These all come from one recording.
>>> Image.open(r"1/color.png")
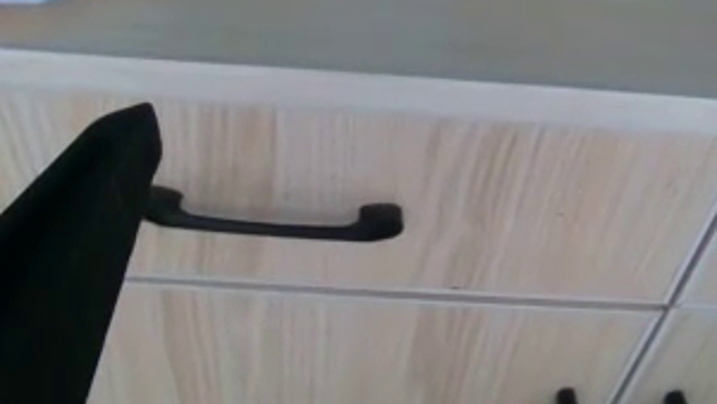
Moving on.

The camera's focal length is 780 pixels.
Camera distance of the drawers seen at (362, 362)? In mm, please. 483
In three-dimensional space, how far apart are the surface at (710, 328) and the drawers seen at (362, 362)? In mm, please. 208
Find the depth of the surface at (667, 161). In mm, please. 358
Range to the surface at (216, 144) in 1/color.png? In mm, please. 360
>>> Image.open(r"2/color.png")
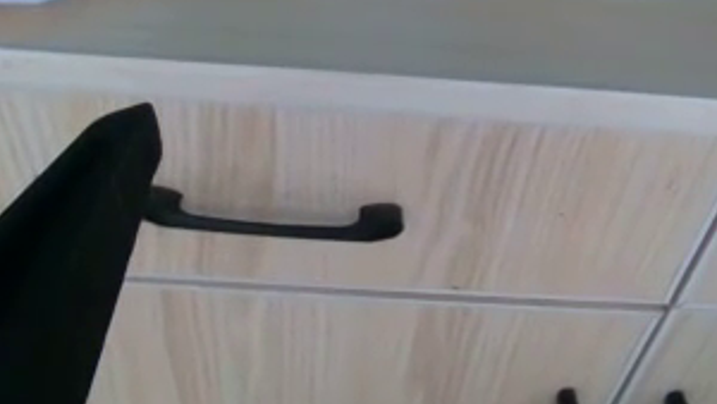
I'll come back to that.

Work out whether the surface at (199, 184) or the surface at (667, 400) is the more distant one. surface at (667, 400)
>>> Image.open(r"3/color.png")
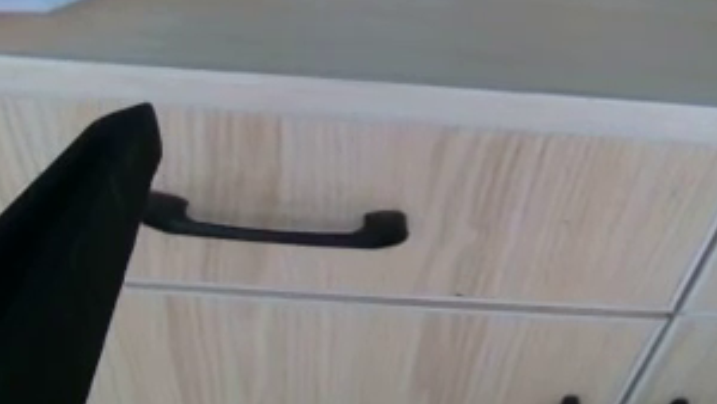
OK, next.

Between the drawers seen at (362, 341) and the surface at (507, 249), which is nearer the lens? surface at (507, 249)
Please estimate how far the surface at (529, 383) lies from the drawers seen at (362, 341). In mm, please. 113
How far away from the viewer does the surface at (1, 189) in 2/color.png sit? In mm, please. 391
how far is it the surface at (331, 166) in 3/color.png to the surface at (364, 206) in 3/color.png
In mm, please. 31
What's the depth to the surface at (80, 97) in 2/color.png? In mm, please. 343
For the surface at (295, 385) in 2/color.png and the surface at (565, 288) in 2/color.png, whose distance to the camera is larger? surface at (295, 385) in 2/color.png
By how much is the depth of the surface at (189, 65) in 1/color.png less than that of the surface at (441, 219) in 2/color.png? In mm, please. 62
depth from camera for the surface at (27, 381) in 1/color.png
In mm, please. 89
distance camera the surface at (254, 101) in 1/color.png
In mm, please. 338
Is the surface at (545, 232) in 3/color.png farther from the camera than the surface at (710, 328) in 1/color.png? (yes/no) no
